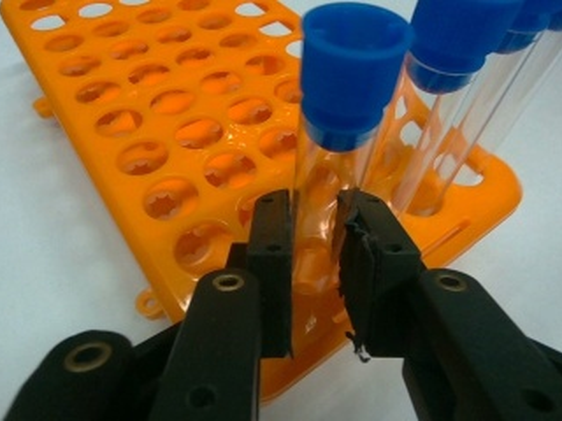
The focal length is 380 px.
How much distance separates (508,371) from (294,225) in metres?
0.047

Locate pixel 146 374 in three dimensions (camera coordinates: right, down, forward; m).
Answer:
(-0.023, 0.028, 0.065)

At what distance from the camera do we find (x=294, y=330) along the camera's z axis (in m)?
0.090

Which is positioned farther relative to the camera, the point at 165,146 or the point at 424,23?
the point at 165,146

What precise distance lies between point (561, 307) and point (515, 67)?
0.122m

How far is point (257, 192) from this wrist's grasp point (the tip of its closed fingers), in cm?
2.7

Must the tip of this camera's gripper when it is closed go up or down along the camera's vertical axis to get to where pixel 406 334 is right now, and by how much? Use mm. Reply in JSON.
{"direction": "down", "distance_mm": 18}

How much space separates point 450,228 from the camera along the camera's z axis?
12.1 cm

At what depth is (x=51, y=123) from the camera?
8.44 inches

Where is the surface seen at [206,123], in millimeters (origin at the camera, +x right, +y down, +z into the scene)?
(-29, -34, 148)

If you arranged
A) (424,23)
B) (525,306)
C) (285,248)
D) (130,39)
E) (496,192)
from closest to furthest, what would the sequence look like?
(424,23), (285,248), (496,192), (525,306), (130,39)

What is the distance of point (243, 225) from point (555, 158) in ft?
0.604

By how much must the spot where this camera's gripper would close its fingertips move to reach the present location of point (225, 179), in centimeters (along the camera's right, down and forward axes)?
(-3.0, -1.8, 2.2)

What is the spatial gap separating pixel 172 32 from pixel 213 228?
0.394 ft

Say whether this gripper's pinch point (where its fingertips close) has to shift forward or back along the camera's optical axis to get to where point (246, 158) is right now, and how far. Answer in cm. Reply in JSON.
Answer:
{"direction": "forward", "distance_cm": 2.5}

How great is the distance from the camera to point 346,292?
0.086 metres

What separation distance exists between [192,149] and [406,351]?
9.9 centimetres

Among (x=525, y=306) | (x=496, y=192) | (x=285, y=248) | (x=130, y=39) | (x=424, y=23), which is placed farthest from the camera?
(x=130, y=39)

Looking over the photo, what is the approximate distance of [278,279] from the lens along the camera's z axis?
0.250 ft

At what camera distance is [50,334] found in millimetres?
146

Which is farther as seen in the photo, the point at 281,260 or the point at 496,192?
the point at 496,192

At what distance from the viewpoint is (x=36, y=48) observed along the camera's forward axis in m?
0.175

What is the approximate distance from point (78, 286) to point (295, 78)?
12.8 centimetres

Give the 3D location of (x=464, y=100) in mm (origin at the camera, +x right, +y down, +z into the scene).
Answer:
(33, -20, 68)

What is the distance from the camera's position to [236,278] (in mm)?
73

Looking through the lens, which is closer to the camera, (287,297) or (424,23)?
(424,23)

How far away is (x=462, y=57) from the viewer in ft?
0.184
